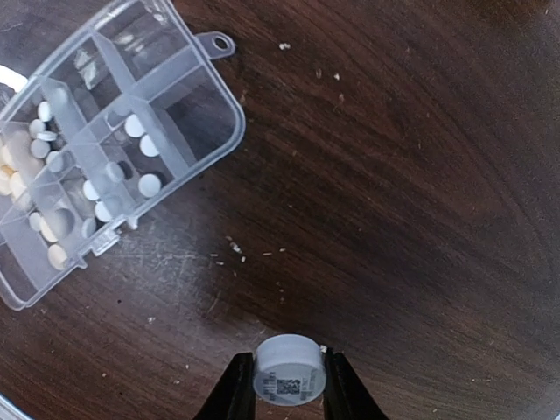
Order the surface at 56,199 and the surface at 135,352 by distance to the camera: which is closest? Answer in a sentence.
The surface at 56,199 sits closer.
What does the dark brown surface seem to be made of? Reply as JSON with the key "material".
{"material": "wood"}
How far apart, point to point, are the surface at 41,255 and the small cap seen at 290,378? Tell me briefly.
Best guess: 0.108 metres.
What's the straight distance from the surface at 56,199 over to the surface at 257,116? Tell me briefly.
Straight line: 0.082 metres.
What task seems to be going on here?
The gripper seems to be moving a small white item on a table near a clear box of pills.
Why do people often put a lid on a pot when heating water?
A lid keeps the heat in, so the water boils faster.
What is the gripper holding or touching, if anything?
A small round white object
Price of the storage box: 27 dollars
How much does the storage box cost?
27 dollars
